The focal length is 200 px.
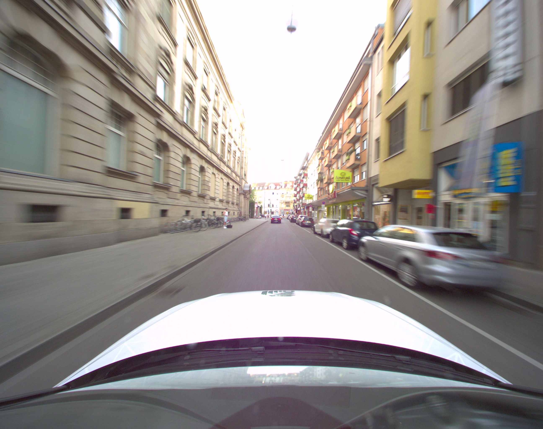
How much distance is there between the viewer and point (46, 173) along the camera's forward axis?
20.4 feet

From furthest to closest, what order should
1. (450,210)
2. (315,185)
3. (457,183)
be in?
(315,185) → (450,210) → (457,183)

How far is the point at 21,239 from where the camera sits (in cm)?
497

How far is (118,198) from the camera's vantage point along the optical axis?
27.4 ft

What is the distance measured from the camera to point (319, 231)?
51.4ft

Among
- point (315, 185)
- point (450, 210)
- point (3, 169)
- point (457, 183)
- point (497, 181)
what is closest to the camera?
point (3, 169)

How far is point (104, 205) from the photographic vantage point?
24.1ft

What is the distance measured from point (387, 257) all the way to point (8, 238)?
9.35 metres

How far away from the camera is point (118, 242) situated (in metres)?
8.24

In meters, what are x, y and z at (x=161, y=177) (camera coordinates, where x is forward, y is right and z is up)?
(13.63, -7.63, 2.33)

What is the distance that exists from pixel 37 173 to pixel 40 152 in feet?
2.48

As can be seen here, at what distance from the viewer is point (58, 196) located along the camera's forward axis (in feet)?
19.1

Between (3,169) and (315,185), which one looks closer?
(3,169)

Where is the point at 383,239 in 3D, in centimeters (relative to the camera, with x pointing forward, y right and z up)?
(597, 317, -76)

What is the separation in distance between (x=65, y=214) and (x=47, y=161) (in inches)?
70.7

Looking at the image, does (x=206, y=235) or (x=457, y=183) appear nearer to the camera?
(x=457, y=183)

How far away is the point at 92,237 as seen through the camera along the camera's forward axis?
693cm

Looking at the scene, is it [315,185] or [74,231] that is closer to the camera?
[74,231]

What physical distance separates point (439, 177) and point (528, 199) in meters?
4.11

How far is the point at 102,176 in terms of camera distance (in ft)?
24.8

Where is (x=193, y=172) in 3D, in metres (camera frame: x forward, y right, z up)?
(17.55, -7.07, 3.48)

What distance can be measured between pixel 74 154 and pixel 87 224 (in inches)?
88.9

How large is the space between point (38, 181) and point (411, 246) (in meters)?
9.69
